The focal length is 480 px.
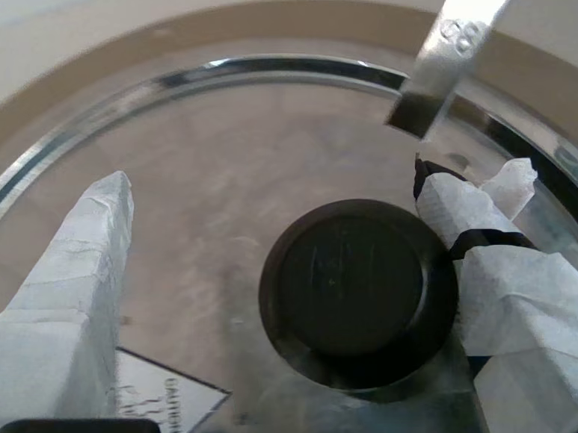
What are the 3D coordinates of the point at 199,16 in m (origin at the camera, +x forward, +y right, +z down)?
(0.205, -0.039, -0.088)

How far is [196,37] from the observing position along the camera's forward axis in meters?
0.20

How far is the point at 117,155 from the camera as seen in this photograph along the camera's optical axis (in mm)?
181

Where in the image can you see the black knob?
(357, 293)

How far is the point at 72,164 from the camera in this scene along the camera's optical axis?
180mm

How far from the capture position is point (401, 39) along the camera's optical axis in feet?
0.64

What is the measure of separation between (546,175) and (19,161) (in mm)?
188

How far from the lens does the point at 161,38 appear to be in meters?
0.20

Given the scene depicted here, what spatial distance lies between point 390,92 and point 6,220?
153 millimetres

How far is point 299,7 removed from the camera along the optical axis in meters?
0.20

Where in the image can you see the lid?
[204, 173]

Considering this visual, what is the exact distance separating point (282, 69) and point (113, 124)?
71mm

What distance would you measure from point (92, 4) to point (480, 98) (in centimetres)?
18.1

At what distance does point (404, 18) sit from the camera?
200 millimetres

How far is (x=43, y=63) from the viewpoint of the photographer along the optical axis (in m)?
0.21

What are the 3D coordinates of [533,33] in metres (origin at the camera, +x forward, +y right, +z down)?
(0.205, 0.099, -0.075)
